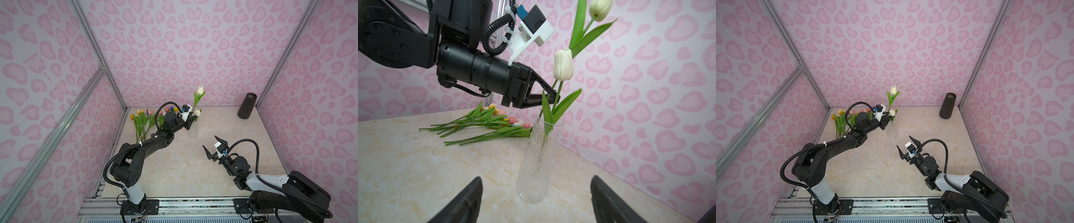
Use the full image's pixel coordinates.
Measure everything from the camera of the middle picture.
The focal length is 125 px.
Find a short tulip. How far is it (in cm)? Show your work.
Pixel: (563, 64)
Edge pixels: (553, 64), (574, 64)
Apparent size = 574 - 553 = 21 px
Physical size ≈ 3.3 cm
Depth = focal length · physical size / apparent size = 125 · 3.3 / 21 = 19.6 cm
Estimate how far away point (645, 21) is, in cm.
42.7
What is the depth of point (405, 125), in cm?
44.4
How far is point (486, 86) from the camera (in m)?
0.21
